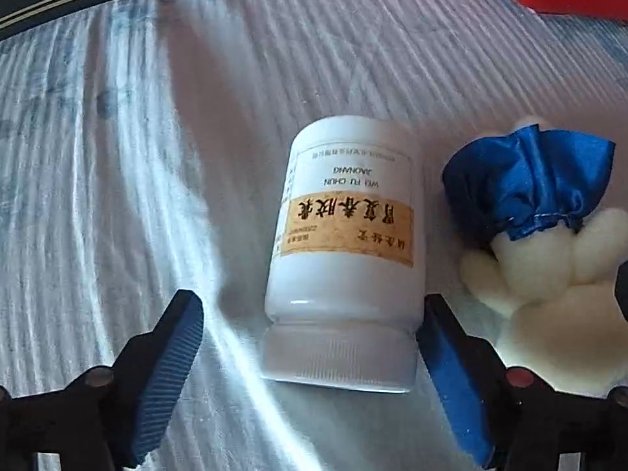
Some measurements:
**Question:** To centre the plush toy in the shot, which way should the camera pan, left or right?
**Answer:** right

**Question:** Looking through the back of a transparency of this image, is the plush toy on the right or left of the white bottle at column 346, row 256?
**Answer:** left

